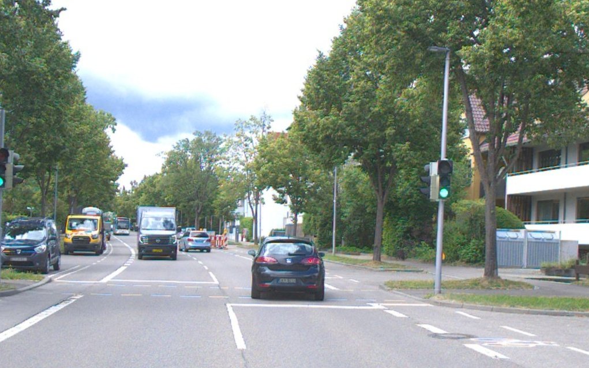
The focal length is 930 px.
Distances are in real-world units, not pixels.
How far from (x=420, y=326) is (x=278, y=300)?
5.84 meters

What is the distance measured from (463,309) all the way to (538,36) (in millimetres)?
8298

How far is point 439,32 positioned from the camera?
2784 centimetres

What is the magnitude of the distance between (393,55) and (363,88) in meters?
13.6

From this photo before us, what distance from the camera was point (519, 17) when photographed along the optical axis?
24.5 metres

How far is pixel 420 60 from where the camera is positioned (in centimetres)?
2680

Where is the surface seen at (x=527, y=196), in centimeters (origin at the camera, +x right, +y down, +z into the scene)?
(1408, 73, 5707)

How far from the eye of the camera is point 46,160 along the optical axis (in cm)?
5342

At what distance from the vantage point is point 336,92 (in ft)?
141

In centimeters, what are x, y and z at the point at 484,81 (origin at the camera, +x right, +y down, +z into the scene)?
(528, -270, 2628)

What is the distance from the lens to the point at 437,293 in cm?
2449

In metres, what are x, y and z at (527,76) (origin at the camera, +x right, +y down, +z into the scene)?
(6.31, -2.78, 25.76)

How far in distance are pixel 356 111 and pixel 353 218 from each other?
26135 millimetres

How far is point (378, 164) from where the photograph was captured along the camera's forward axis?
44.1 metres

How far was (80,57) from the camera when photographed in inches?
1403

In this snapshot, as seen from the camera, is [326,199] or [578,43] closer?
[578,43]

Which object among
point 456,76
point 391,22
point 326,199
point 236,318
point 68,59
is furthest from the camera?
point 326,199

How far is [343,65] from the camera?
4345 centimetres

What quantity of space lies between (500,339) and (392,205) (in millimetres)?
38049

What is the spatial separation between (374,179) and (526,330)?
2887 centimetres

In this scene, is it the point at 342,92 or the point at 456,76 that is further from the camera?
the point at 342,92

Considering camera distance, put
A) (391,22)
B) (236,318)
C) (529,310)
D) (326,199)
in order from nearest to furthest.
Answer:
(236,318) < (529,310) < (391,22) < (326,199)

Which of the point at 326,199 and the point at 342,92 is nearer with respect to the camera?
the point at 342,92
